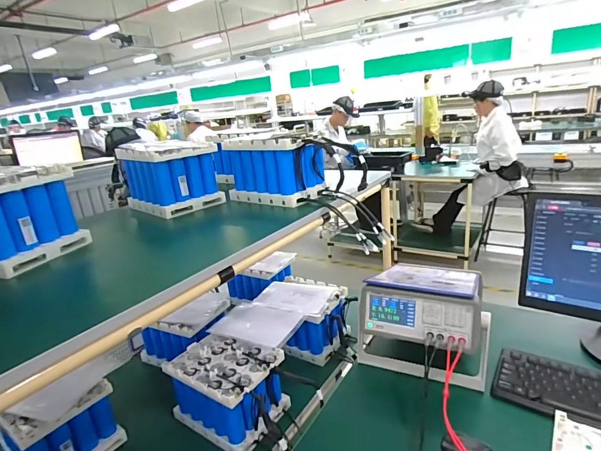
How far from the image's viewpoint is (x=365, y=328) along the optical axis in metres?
0.782

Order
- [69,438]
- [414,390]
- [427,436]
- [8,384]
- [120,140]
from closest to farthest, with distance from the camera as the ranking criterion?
[8,384]
[427,436]
[414,390]
[69,438]
[120,140]

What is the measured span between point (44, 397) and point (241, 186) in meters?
0.647

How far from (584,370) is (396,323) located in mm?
378

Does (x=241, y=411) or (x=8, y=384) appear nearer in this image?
(x=8, y=384)

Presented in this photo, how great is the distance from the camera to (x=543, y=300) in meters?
0.819

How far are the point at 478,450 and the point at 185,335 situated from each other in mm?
751

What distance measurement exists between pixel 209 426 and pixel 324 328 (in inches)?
14.92

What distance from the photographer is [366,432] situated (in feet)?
2.201

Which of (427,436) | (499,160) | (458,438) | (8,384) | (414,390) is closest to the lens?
(8,384)

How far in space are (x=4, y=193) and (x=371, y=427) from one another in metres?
0.766

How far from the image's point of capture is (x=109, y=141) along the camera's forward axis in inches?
71.91

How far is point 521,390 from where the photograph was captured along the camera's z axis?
0.688 m

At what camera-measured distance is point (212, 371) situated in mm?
842

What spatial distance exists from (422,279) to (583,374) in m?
0.349

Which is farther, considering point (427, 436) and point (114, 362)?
point (114, 362)

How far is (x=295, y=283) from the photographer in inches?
45.73

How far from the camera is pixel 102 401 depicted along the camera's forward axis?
841mm

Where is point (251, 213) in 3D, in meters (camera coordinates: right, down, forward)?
(-0.126, -0.032, 0.960)

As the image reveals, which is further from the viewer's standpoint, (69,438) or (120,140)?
(120,140)

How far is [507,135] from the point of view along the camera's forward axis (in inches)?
97.86

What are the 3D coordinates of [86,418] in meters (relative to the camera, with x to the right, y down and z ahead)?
(-0.466, 0.419, 0.814)

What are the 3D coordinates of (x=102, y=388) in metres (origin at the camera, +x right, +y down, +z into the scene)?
(-0.436, 0.360, 0.825)
